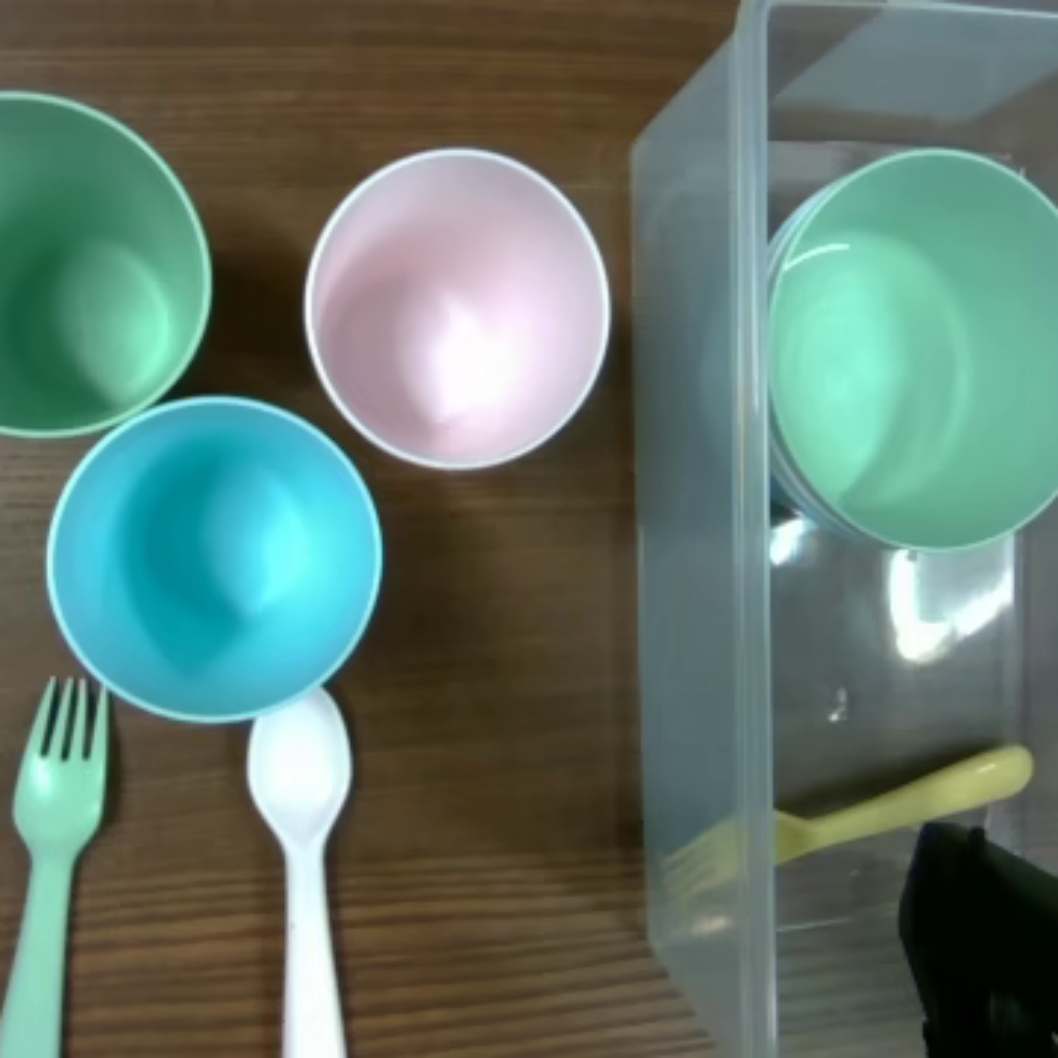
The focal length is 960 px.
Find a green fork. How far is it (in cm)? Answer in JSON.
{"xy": [51, 853], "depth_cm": 29.3}
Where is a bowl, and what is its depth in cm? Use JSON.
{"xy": [933, 348], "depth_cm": 33.1}
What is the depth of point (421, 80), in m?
0.310
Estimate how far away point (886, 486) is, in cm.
32.6
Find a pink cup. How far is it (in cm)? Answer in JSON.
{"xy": [456, 310], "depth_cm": 31.1}
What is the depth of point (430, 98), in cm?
31.1
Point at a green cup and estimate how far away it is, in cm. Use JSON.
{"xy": [27, 263], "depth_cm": 27.7}
